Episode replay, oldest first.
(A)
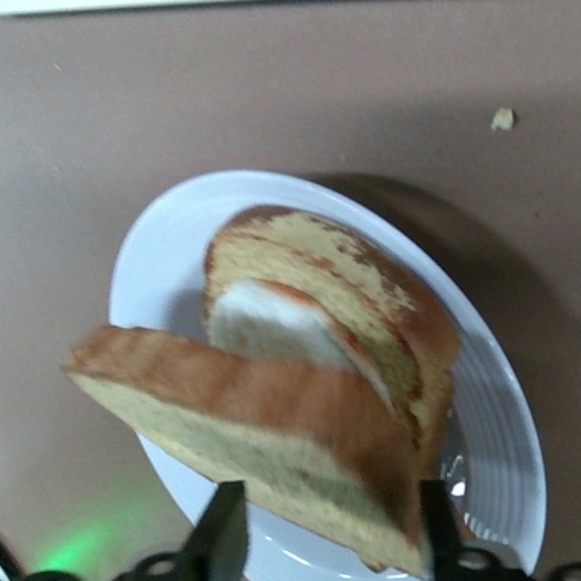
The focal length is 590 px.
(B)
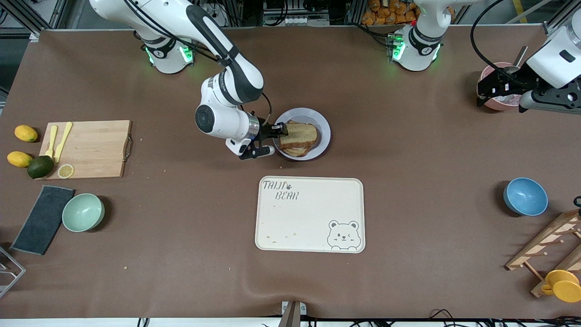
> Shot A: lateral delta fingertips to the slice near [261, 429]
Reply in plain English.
Close to 1.6cm to the left.
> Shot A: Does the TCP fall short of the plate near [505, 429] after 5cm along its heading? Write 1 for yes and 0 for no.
0
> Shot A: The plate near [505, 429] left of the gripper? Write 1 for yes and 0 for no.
0
